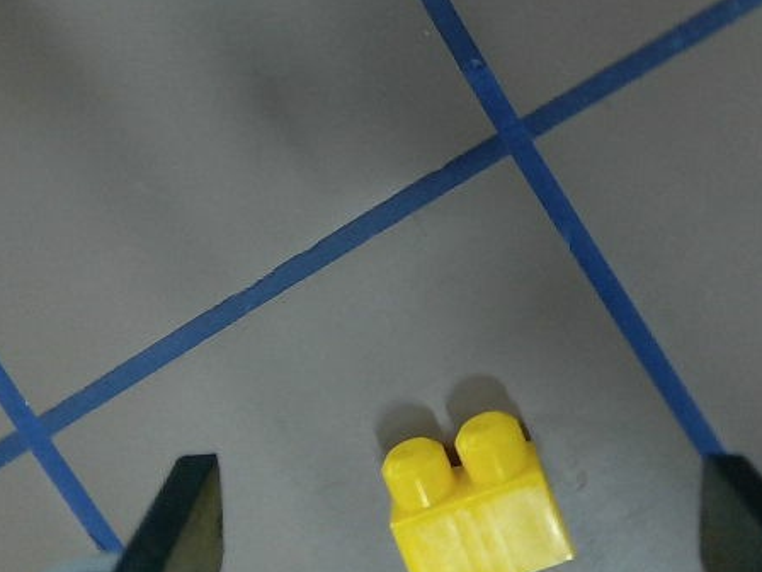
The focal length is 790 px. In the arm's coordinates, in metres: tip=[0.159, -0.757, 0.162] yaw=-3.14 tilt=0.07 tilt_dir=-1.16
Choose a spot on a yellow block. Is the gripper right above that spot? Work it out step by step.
Yellow block: pixel (475, 508)
Spot straight below the gripper: (449, 305)
Offset right in the image ≈ 0.009 m
Offset up in the image ≈ -0.072 m
Image right, in the arm's axes = (cos(yaw), sin(yaw)) = (cos(-3.14), sin(-3.14)) = (-1.000, -0.002)
Image up, in the arm's axes = (-sin(yaw), cos(yaw)) = (0.002, -1.000)
Move = offset right * image right + offset up * image up = 0.009 * (-1.000, -0.002) + (-0.072) * (0.002, -1.000) = (-0.009, 0.072) m
New position = tip + move = (0.159, -0.757) + (-0.009, 0.072) = (0.150, -0.685) m
Length of the move = sqrt((-0.009)^2 + 0.072^2) = 0.073 m
Lined up (within 0.02 m)? 0.073 >= 0.02, so no
